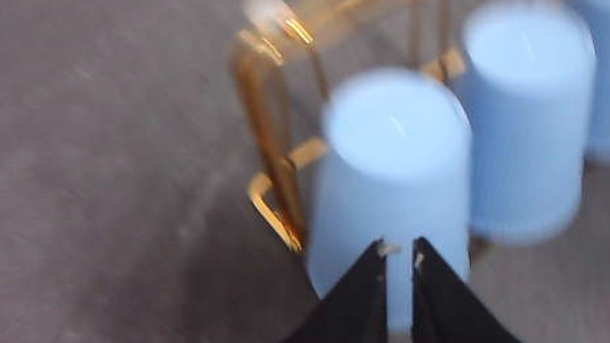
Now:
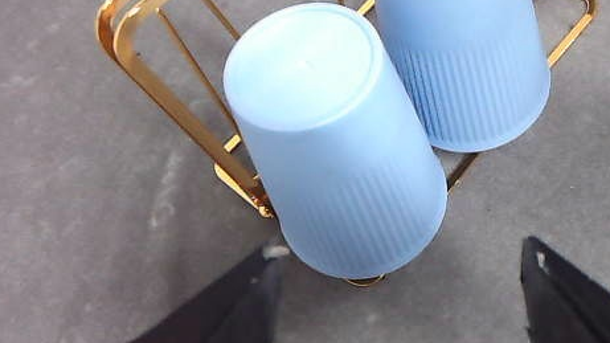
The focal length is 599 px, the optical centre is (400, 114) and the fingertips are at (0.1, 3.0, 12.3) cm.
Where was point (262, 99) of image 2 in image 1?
[360, 146]
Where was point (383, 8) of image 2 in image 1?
[467, 94]
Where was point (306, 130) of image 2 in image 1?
[389, 180]
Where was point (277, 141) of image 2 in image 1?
[364, 183]
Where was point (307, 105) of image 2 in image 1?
[396, 160]
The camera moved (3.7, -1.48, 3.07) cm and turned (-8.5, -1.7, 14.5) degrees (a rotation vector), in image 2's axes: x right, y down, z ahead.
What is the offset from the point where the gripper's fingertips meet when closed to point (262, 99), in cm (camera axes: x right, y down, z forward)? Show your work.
In image 1: (360, 146)
Lens distortion: small
Without the rotation = (360, 146) rotated by (8.5, 1.7, -14.5) degrees = (376, 65)
Disparity in x = 376 - 262 = 114 px
Pixels from centre = 376 - 400 = -24 px
Depth = (focal length · move right - pixels from centre · move ahead) / disparity = (599 · 3.7 - (-24) · 3.07) / 114 = (2216.3 - (-73.68)) / 114 = 2289.98 / 114 = 20.1 cm
Right of the camera = (x - centre x) · depth / focal length = (262 - 400) · 20.1 / 599 = -4.6 cm
Down from the camera = (y - centre y) · depth / focal length = (99 - 114) · 20.1 / 599 = -0.5 cm
Offset = (right, down, depth) - fingertips = (-4.6, -0.5, 20.1) - (0.1, 3.0, 12.3) = (-4.7, -3.5, 7.8) cm
Would closing now pinch that exact spot? no
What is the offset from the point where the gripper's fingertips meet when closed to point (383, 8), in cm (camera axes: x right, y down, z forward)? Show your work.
In image 1: (467, 94)
Lens distortion: small
Without the rotation = (467, 94) rotated by (8.5, 1.7, -14.5) degrees = (468, -14)
Disparity in x = 468 - 383 = 85 px
Pixels from centre = 468 - 400 = 68 px
Depth = (focal length · move right - pixels from centre · move ahead) / disparity = (599 · 3.7 - 68 · 3.07) / 85 = (2216.3 - 208.76) / 85 = 2007.54 / 85 = 23.6 cm
Right of the camera = (x - centre x) · depth / focal length = (383 - 400) · 23.6 / 599 = -0.7 cm
Down from the camera = (y - centre y) · depth / focal length = (8 - 114) · 23.6 / 599 = -4.2 cm
Offset = (right, down, depth) - fingertips = (-0.7, -4.2, 23.6) - (0.1, 3.0, 12.3) = (-0.8, -7.2, 11.3) cm
Would closing now pinch that exact spot? no
